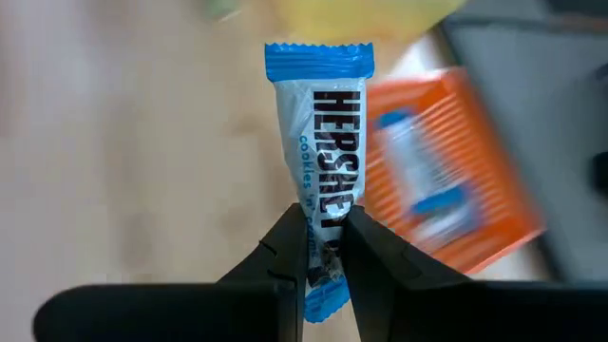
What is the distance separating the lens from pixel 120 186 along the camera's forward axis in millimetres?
204

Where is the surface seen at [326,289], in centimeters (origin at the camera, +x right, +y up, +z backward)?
(0.7, -3.7, -9.7)

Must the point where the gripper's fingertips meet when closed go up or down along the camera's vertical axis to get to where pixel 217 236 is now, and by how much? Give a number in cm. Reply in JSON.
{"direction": "down", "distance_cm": 2.7}

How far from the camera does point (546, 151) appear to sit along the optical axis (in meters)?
1.649

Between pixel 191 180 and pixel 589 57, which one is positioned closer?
pixel 191 180

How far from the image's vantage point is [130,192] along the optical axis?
205 mm

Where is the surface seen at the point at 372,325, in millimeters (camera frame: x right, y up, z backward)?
(17, -38, -74)

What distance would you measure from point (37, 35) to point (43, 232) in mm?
140

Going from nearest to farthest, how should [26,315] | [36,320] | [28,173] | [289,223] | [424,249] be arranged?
[36,320]
[289,223]
[26,315]
[28,173]
[424,249]

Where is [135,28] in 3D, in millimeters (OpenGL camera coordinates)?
(-133, 111, -243)

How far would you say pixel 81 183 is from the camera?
19.7 centimetres

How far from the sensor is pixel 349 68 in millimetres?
93

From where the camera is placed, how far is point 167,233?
205 millimetres

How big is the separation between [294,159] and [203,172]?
0.490 ft

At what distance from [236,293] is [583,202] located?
2179mm

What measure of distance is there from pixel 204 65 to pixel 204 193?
10.8 cm

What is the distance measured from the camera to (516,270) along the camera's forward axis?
0.966 ft

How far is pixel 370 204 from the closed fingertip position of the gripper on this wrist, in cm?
15.2

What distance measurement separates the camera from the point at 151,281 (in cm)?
19.4

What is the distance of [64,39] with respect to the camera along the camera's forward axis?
8.74 inches

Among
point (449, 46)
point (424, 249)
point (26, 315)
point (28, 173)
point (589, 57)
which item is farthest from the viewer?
point (589, 57)

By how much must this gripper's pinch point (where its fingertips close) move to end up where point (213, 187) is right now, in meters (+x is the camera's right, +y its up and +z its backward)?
(-0.076, 0.006, -0.115)

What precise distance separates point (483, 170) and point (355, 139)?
0.217 meters

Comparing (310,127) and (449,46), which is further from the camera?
(449,46)

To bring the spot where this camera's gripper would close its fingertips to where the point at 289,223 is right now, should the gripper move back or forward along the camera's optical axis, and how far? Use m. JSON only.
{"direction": "back", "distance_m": 0.020}

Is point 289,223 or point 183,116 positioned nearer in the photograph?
point 289,223

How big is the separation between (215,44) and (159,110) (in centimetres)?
7.8
